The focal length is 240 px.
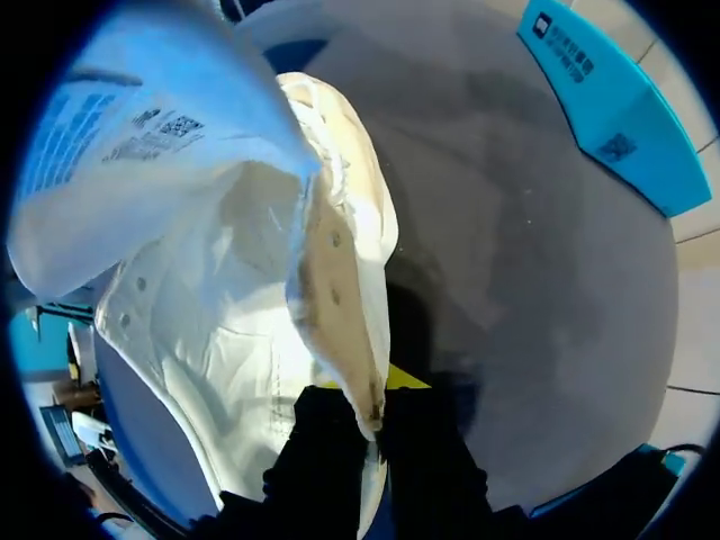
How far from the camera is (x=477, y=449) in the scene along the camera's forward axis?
134mm

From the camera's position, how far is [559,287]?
0.484ft

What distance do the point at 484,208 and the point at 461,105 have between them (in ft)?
0.370

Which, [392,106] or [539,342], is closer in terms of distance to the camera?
[539,342]

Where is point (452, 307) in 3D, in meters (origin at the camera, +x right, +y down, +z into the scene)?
(0.050, 0.020, 0.148)

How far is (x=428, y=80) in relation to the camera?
17.5cm

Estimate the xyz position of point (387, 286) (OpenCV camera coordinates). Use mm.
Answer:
(7, 6, 152)

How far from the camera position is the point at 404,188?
0.521 feet

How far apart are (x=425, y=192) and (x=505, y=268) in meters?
0.078

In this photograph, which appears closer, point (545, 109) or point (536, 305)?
point (536, 305)

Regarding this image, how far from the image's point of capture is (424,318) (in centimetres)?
14.8

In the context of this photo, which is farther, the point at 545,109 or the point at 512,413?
the point at 545,109

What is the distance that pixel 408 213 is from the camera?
0.157 metres

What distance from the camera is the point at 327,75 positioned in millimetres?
179

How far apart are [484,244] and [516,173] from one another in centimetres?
7.7

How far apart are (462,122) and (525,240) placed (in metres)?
0.116

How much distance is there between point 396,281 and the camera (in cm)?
15.2

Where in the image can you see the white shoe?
(236, 281)
